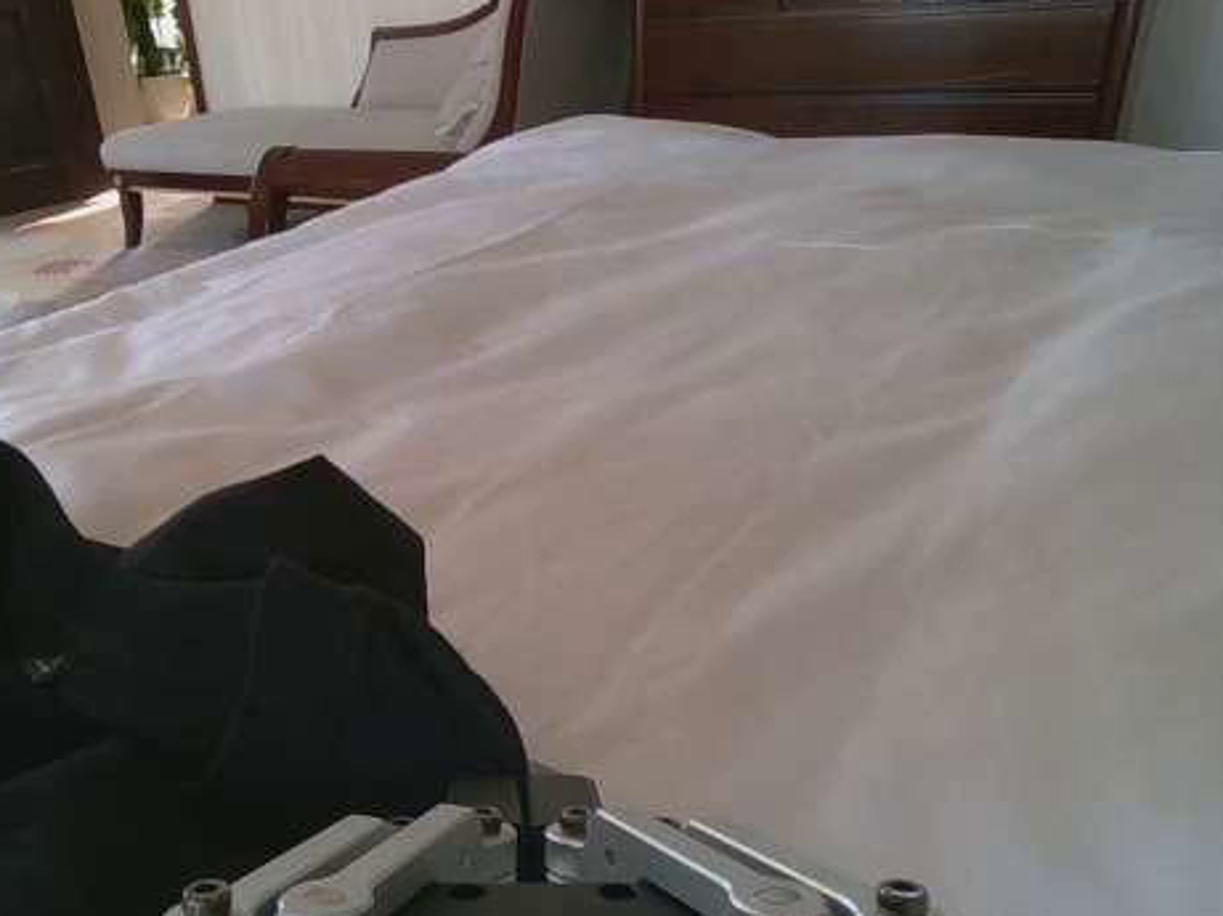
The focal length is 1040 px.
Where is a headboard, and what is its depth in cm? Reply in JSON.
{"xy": [786, 22], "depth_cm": 241.8}
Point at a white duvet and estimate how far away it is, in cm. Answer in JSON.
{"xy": [863, 487], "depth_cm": 41.6}
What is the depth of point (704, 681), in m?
0.322
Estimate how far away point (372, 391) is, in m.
0.550
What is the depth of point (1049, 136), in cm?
224.3
